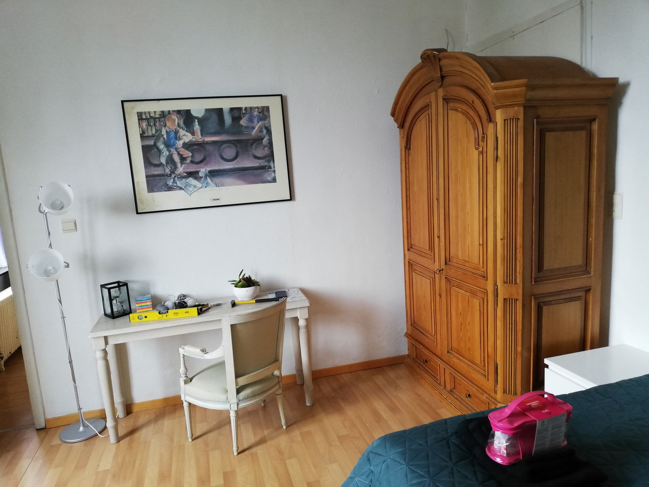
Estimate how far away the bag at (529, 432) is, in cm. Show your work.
Edges: (488, 439), (572, 411)
Physical size ~ 27.8 cm
Size in pixels = sqrt((572 - 488)**2 + (439 - 411)**2) = 89 px
Focal length ~ 490 px
Distance from the camera = focal length * physical size / size in pixels = 490 * 27.8 / 89 = 153.1 cm
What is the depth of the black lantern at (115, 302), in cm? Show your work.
Edges: (113, 281), (118, 317)
Physical size ~ 22.9 cm
Size in pixels = sqrt((118 - 113)**2 + (317 - 281)**2) = 36 px
Distance from the camera = focal length * physical size / size in pixels = 490 * 22.9 / 36 = 311.7 cm
